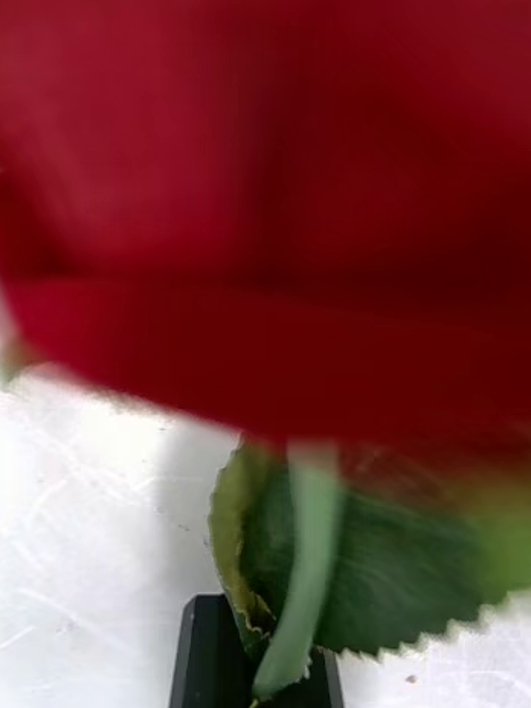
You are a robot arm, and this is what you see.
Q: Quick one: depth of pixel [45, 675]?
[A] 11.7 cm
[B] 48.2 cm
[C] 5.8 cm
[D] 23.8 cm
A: [A]
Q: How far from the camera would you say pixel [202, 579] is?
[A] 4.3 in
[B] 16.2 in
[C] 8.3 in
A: [A]
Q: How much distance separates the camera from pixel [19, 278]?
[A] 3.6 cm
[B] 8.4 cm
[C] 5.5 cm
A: [B]
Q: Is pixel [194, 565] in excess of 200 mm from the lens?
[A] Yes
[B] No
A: [B]
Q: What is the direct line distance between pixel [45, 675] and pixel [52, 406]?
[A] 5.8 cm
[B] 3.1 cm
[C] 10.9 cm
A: [A]
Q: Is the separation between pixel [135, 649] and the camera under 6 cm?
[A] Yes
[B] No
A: [B]
